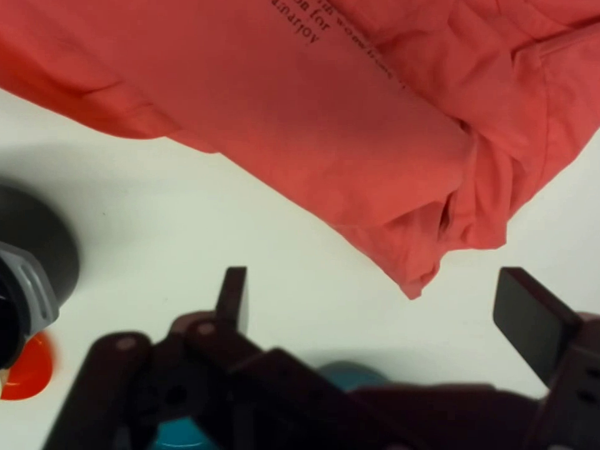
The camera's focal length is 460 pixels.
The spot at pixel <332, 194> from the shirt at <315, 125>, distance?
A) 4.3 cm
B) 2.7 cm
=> A
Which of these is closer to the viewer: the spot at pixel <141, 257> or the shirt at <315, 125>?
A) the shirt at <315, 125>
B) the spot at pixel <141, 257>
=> A
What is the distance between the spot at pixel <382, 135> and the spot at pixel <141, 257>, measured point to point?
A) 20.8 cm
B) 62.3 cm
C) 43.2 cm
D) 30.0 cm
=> A
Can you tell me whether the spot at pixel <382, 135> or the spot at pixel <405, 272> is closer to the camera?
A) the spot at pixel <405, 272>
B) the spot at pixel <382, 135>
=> B
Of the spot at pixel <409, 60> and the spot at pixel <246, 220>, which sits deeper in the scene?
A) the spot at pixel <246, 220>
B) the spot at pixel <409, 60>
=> A
